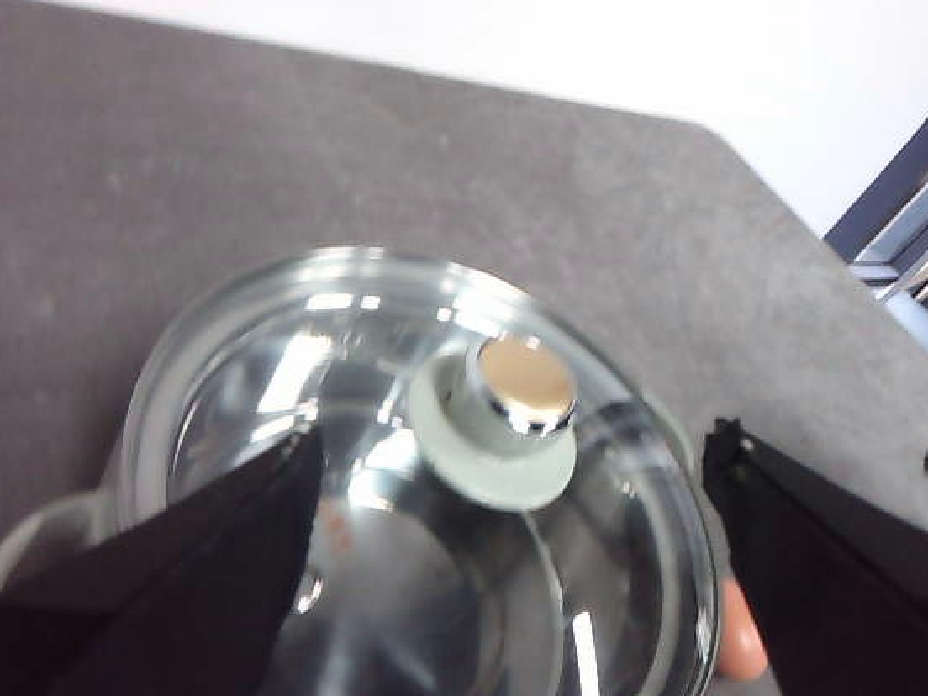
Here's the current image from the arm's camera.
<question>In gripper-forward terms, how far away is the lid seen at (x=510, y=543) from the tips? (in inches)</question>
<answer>8.4 in.</answer>
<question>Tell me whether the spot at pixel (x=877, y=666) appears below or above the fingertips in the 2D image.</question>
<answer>Below.</answer>
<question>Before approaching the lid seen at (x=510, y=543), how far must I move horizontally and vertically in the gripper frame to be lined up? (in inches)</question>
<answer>Left: 0.1 in, down: 7.5 in.</answer>
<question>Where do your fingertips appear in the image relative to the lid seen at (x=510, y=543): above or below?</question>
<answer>Above.</answer>
